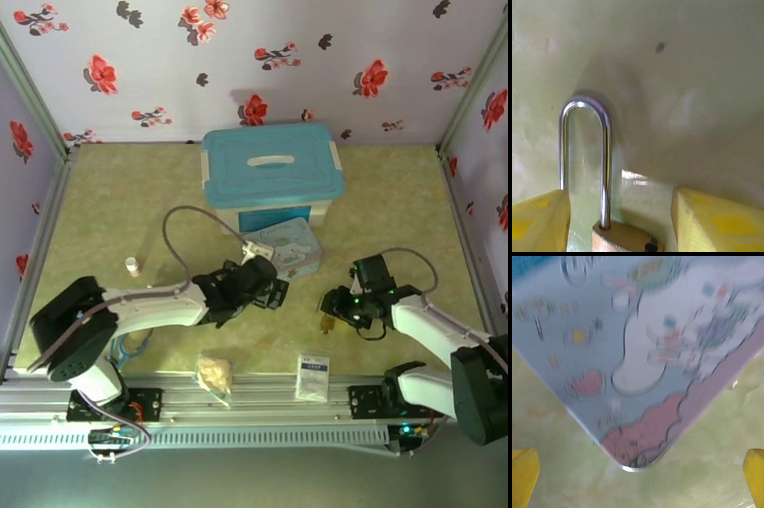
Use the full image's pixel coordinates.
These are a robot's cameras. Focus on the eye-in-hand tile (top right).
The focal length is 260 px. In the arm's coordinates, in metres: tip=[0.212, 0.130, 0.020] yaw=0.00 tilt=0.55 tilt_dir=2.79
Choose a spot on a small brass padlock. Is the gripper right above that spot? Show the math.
Small brass padlock: at (625, 243)
Going straight down, the gripper lands at: (634, 185)
Gap right in the image: about 0.000 m
Gap up in the image: about -0.021 m
Image right, in the arm's axes = (cos(yaw), sin(yaw)) = (cos(0.00), sin(0.00)) = (1.000, 0.000)
Image up, in the arm's axes = (-sin(yaw), cos(yaw)) = (0.000, 1.000)
Move = gap right * image right + gap up * image up = 0.000 * (1.000, 0.000) + (-0.021) * (0.000, 1.000) = (0.000, -0.021) m
Goal = tip + move = (0.212, 0.130) + (0.000, -0.021) = (0.212, 0.109) m
Distance to move = sqrt(0.000^2 + (-0.021)^2) = 0.021 m
Lined up (within 0.02 m)? 0.021 >= 0.02, so no
